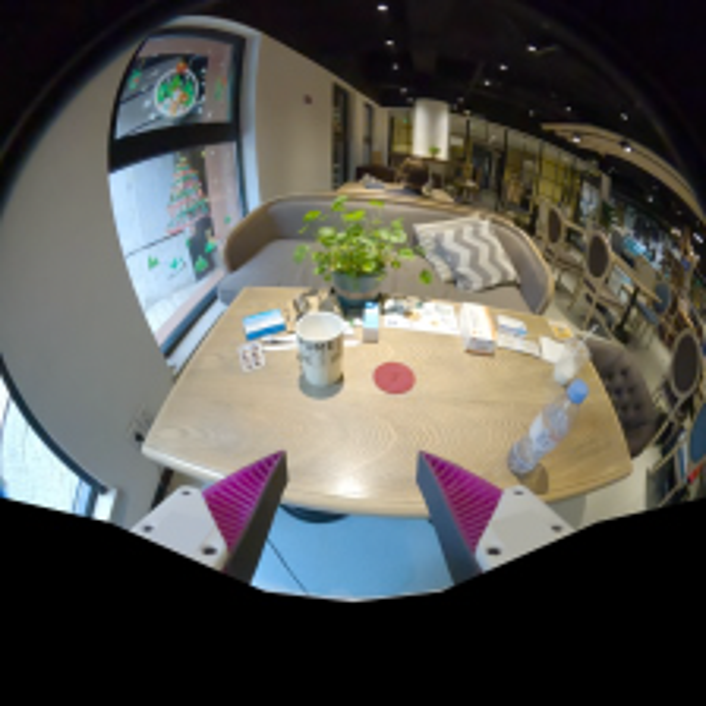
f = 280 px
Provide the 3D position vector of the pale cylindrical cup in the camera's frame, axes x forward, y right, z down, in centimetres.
(48.5, -6.2, 0.0)
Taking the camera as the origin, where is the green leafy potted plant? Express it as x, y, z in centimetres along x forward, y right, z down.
(63.7, 1.5, -23.6)
